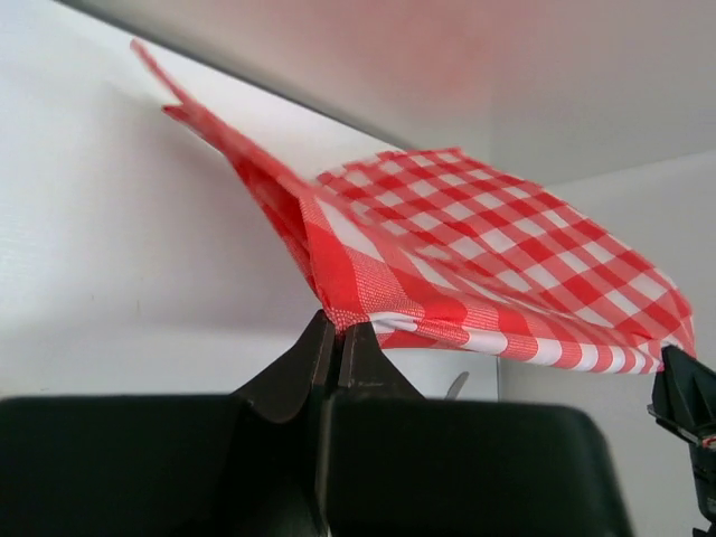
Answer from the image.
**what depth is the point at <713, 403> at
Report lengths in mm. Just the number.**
431

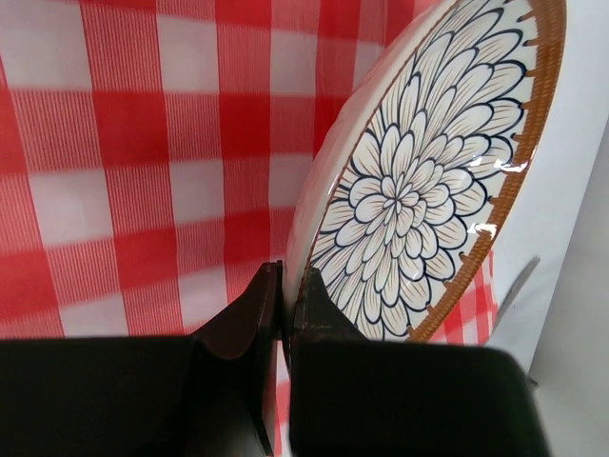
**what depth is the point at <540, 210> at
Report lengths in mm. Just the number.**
482

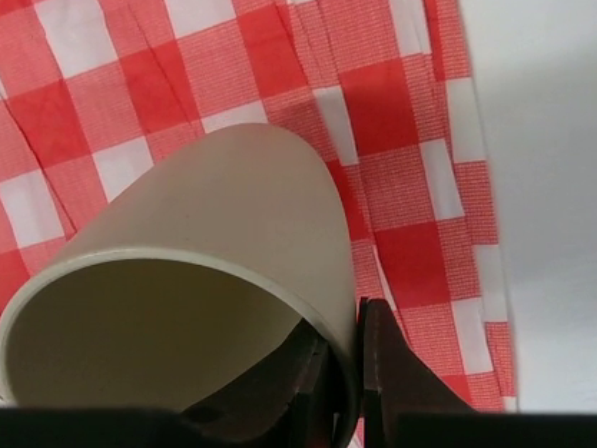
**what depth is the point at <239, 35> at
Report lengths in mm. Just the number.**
227

